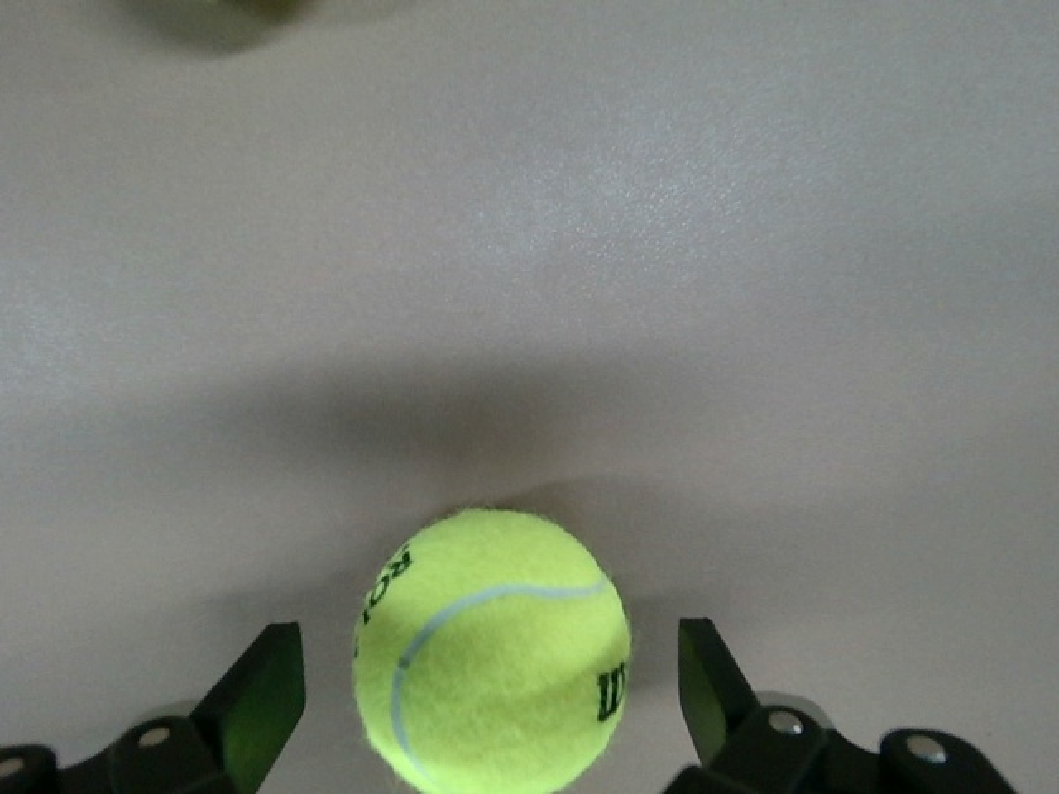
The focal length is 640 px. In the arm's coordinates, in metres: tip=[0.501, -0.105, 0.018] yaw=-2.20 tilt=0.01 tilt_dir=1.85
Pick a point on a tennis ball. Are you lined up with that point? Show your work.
Tennis ball: at (490, 657)
Spot straight below the gripper: (491, 632)
Gap right in the image ≈ 0.002 m
Gap up in the image ≈ 0.010 m (as if seen from straight overhead; perspective puts the point's pixel below the landing spot)
Image right, in the arm's axes = (cos(yaw), sin(yaw)) = (cos(-2.20), sin(-2.20)) = (-0.589, -0.808)
Image up, in the arm's axes = (-sin(yaw), cos(yaw)) = (0.808, -0.589)
Move = gap right · image right + gap up · image up = 0.002 · (-0.589, -0.808) + 0.010 · (0.808, -0.589) = (0.007, -0.008) m
Goal = tip + move = (0.501, -0.105) + (0.007, -0.008) = (0.508, -0.113) m
Length of the move = √(0.007² + (-0.008)²) = 0.011 m
Lined up (within 0.02 m)? 0.011 < 0.02, so yes
